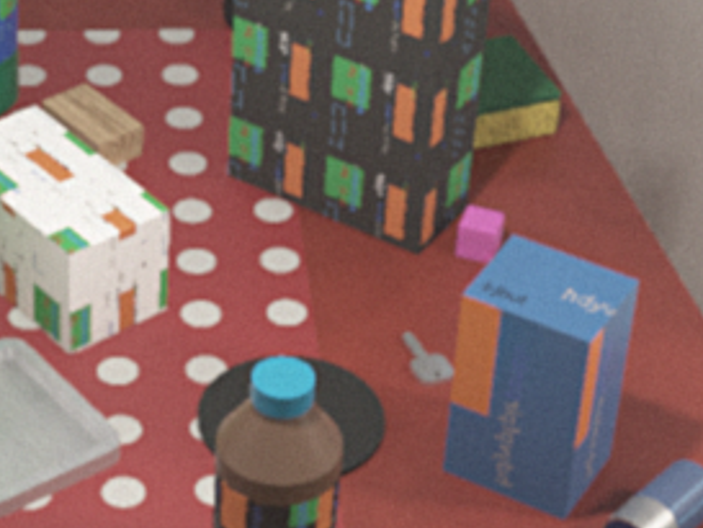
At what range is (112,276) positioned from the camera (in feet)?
4.713

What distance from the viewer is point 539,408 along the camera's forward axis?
133.3cm

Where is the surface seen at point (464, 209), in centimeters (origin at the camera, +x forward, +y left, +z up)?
(157.7, -6.9, 3.3)

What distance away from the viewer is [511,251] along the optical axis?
1347mm

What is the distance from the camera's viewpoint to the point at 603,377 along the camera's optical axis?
1.338 metres

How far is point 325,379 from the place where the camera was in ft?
4.719

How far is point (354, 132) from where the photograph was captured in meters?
1.516

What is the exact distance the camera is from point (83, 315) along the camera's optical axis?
4.715 feet

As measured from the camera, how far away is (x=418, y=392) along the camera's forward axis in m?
1.441

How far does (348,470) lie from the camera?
4.535ft
